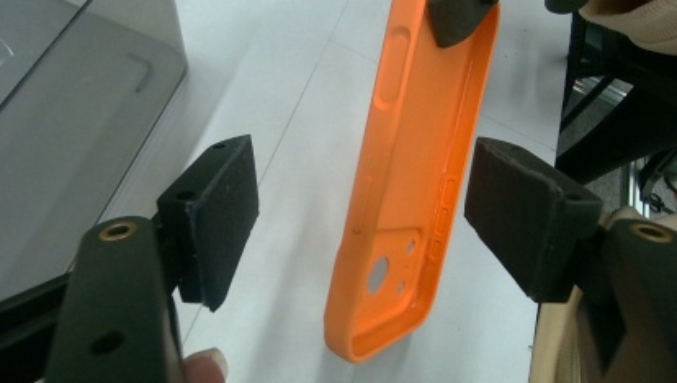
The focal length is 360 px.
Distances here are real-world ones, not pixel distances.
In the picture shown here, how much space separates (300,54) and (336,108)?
0.048 meters

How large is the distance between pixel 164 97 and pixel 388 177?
17.0 centimetres

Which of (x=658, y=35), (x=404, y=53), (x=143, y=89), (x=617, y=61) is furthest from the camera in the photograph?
(x=617, y=61)

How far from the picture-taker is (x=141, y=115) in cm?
21.0

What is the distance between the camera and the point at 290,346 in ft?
0.632

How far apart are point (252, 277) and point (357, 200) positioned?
110 mm

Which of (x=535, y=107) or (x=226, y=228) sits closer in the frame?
(x=226, y=228)

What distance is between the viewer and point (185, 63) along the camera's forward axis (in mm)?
227

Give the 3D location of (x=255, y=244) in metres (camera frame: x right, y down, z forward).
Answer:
(-0.048, 0.031, 0.205)

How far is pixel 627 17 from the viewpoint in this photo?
0.243 m

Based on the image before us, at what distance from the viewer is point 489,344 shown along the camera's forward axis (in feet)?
0.725

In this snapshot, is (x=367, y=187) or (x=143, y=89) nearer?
(x=367, y=187)

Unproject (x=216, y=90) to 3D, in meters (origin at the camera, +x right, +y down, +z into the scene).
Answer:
(-0.078, -0.065, 0.228)

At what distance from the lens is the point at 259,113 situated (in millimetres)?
231

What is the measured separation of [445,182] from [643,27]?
0.206 meters

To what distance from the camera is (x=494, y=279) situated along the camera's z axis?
23.5cm

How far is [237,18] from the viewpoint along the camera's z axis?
249 mm

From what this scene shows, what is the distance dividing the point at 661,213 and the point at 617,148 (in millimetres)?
1225

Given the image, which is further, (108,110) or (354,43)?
(354,43)

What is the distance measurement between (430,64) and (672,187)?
68.18 inches

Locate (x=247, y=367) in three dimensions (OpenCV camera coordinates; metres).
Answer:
(-0.047, 0.092, 0.185)

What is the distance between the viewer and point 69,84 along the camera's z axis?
0.126 meters

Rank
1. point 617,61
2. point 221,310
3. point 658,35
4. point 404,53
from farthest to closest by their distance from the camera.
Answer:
1. point 617,61
2. point 658,35
3. point 221,310
4. point 404,53
